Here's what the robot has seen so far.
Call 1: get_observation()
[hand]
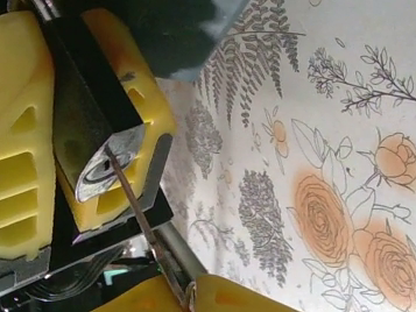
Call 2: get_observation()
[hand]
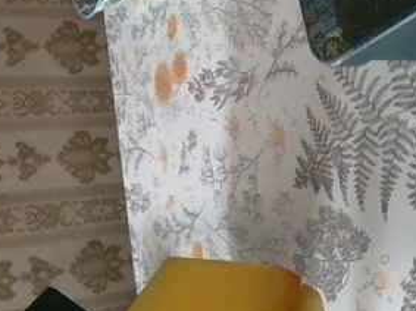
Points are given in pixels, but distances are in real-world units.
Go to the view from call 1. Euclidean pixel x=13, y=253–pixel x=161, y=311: 5cm
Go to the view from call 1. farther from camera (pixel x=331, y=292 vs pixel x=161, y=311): pixel x=331, y=292
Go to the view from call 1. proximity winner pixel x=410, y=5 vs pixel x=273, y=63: pixel x=410, y=5
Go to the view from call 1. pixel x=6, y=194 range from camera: 10cm
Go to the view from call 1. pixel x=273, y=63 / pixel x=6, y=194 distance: 14cm
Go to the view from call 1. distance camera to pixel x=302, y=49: 18cm
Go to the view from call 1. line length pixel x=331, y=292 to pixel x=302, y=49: 10cm
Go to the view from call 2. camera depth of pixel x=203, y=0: 47cm
